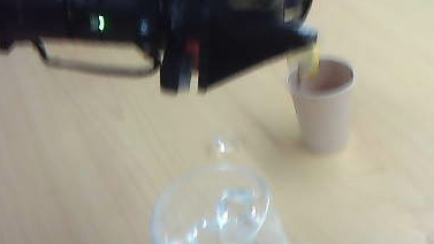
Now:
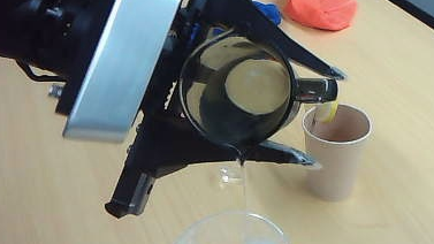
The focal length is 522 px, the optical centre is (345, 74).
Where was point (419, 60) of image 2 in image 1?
[403, 5]
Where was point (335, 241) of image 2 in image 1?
[334, 191]
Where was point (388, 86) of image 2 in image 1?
[374, 36]
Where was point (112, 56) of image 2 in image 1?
moved
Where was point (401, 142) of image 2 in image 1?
[391, 88]
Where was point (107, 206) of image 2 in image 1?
moved
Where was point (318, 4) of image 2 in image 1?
out of view
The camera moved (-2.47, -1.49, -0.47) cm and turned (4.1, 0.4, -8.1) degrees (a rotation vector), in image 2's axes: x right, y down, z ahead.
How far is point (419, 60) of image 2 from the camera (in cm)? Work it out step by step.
Match in image 1: (403, 5)
Lens distortion: small
Corrected for the turn = (403, 5) rotated by (-4.1, -0.4, 8.1) degrees = (405, 51)
Parallax in x = 405 - 419 = -14 px
Pixels from centre = 405 - 345 = 60 px
Depth = (focal length · move right - pixels from centre · move ahead) / parallax = (522 · (-2.47) - 60 · (-0.47)) / (-14) = (-1289.34 - (-28.2)) / (-14) = -1261.14 / (-14) = 90.1 cm
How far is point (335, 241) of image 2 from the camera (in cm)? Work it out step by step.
Match in image 1: (334, 191)
Lens distortion: small
Corrected for the turn = (334, 191) rotated by (-4.1, -0.4, 8.1) degrees = (311, 228)
Parallax in x = 311 - 335 = -24 px
Pixels from centre = 311 - 345 = -34 px
Depth = (focal length · move right - pixels from centre · move ahead) / parallax = (522 · (-2.47) - (-34) · (-0.47)) / (-24) = (-1289.34 - 15.98) / (-24) = -1305.32 / (-24) = 54.4 cm
